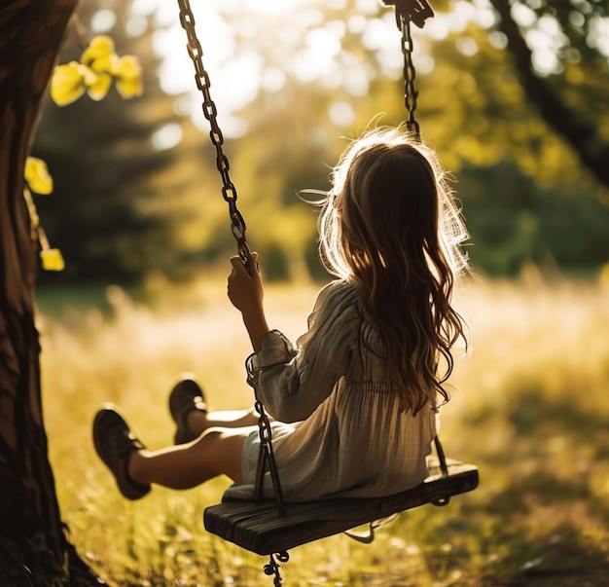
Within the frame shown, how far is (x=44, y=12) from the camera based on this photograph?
2.62 metres

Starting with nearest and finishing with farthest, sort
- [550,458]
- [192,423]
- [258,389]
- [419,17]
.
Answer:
1. [258,389]
2. [419,17]
3. [192,423]
4. [550,458]

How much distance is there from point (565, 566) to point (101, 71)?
9.52ft

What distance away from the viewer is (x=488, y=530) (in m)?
4.44

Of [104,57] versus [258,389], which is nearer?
[258,389]

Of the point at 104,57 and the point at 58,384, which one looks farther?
the point at 58,384

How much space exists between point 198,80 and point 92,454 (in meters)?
3.63

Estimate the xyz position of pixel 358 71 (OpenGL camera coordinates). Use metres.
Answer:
(0.55, 2.27, -8.65)

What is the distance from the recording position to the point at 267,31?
22.9 ft

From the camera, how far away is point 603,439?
6.00 m

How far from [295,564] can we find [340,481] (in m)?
1.36

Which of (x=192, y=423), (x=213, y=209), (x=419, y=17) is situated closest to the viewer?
(x=419, y=17)

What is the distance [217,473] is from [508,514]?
103 inches

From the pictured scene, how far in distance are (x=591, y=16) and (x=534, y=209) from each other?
889 inches

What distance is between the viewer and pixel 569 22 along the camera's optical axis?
533cm

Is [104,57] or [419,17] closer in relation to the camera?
[419,17]

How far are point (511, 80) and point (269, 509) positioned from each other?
5244 millimetres

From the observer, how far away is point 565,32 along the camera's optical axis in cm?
543

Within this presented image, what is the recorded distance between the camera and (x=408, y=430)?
2436mm

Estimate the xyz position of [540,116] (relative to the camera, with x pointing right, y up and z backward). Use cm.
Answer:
(165, 124, -590)

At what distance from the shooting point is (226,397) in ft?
21.9

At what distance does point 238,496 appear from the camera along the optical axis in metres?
2.42

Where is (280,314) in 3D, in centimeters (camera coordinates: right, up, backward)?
(-34, -30, -1197)
